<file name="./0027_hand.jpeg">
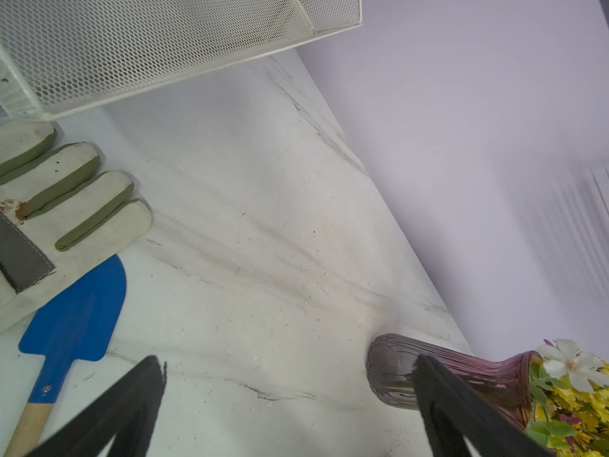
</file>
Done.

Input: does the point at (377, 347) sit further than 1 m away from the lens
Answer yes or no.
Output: no
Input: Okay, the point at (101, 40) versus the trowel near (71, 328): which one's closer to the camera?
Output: The closer one is the point at (101, 40).
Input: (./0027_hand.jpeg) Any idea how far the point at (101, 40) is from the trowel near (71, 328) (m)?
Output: That's roughly 0.227 m.
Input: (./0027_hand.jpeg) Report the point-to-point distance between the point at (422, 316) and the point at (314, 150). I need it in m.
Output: 0.422 m or so.
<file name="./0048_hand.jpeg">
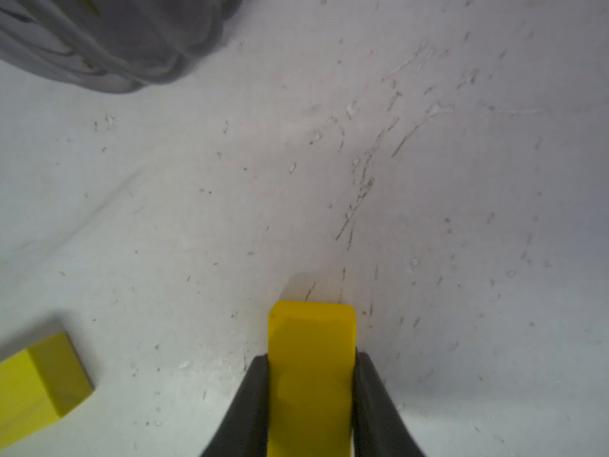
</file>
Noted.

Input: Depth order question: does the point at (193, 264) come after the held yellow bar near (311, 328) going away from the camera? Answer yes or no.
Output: yes
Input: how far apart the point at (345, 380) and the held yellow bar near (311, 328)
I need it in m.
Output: Close to 0.019 m.
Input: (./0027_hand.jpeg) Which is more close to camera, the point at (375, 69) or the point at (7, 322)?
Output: The point at (7, 322), I think.
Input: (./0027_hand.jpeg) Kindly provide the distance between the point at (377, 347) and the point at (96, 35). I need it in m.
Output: Around 0.507 m.
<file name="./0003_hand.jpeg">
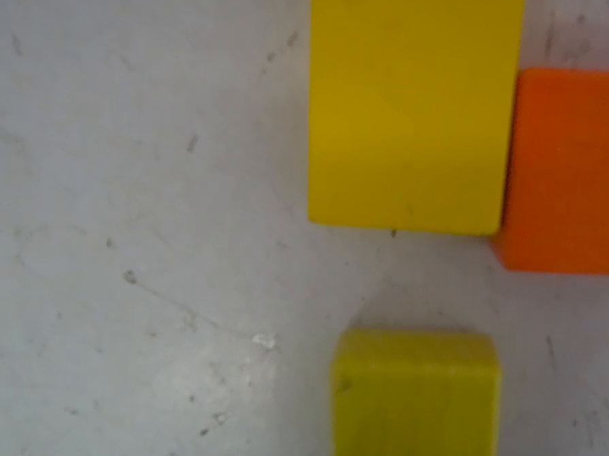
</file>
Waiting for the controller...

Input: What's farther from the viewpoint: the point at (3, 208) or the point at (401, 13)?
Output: I'd go with the point at (3, 208).
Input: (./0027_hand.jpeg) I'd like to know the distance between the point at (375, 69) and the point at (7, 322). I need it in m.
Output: Straight line: 0.585 m.
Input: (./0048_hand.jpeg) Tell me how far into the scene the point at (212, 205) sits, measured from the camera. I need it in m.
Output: It's 0.102 m away.
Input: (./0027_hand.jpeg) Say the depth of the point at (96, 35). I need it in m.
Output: 0.169 m from the camera.
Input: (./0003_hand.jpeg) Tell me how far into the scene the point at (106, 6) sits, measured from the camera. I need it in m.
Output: 0.087 m, roughly.
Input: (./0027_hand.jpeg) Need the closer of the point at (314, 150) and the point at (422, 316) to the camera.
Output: Pretty sure it's the point at (314, 150).
